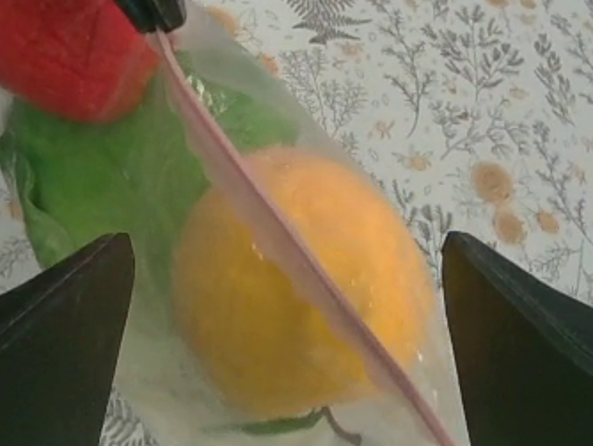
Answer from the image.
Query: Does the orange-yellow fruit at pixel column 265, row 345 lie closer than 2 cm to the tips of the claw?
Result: No.
